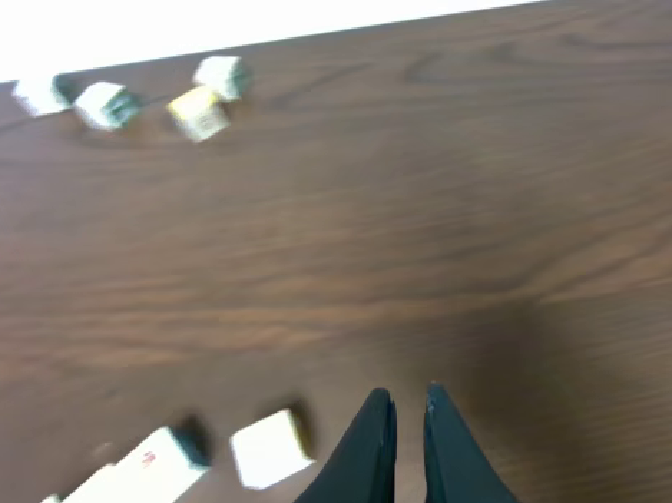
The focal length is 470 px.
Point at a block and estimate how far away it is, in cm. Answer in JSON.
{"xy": [270, 456], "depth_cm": 25.8}
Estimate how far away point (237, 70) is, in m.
0.444
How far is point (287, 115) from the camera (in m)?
0.441
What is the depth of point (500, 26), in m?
0.489
